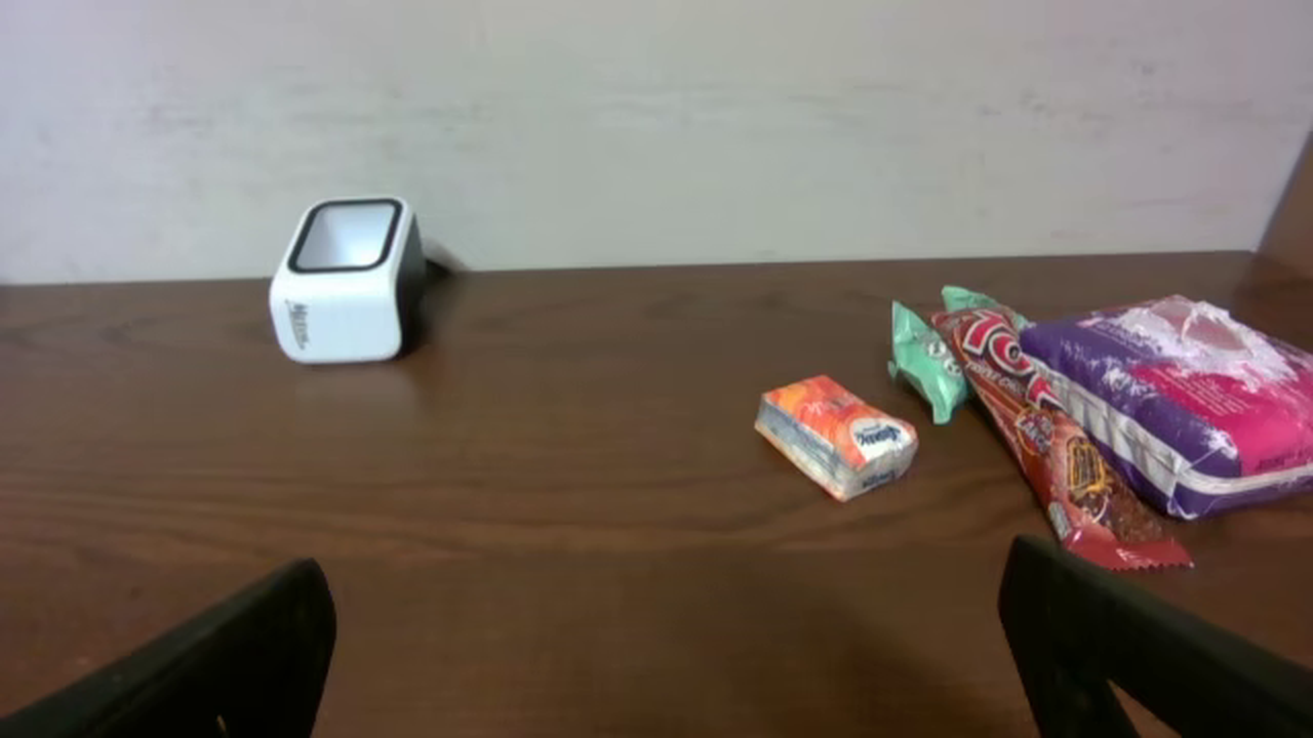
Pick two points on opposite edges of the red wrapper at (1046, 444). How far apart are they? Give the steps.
Actual size ~ 16.2 cm
Endpoints: (948, 313), (1138, 566)
Size in pixels = sqrt((1138 - 948)**2 + (566 - 313)**2) = 316 px
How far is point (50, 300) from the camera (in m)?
0.599
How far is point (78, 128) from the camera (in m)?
0.556
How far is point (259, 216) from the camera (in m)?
0.595
